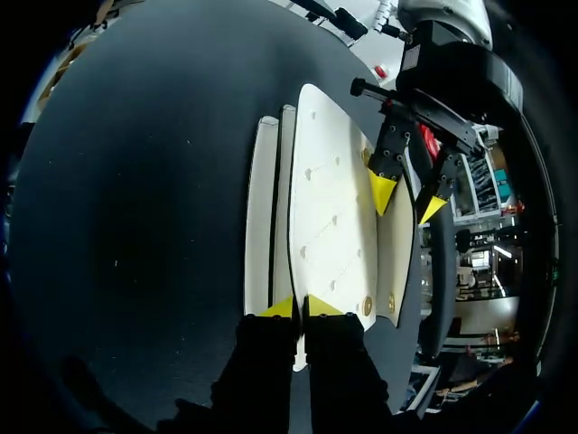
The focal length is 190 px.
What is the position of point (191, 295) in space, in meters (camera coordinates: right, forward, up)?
(-0.074, 0.107, -0.048)

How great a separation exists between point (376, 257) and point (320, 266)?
0.092 meters

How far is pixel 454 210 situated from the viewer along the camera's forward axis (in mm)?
1922

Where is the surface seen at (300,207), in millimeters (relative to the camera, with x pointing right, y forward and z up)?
(0, 110, 10)

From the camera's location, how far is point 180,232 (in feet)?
0.360

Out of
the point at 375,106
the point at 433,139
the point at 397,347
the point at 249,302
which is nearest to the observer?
the point at 249,302

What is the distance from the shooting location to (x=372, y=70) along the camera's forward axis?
92.98 inches

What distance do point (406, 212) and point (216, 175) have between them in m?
0.153

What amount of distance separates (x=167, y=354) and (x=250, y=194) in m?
0.140

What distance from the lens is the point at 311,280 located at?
0.115 metres

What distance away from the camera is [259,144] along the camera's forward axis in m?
0.156

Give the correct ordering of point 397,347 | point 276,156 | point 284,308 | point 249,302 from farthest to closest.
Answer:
point 397,347 > point 276,156 > point 249,302 > point 284,308

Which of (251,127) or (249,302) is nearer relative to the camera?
(249,302)

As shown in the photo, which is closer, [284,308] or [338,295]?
[284,308]

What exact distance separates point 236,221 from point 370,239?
0.125 meters

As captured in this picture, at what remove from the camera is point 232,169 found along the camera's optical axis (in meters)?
0.141

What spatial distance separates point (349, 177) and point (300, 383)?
20.7 centimetres

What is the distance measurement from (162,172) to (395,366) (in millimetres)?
484

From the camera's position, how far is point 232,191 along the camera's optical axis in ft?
0.455

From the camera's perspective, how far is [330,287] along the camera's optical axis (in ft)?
0.423

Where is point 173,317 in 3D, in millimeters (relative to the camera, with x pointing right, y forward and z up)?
(-84, 96, -62)

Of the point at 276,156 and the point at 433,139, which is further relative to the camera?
the point at 433,139

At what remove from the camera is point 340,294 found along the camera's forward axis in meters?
0.138
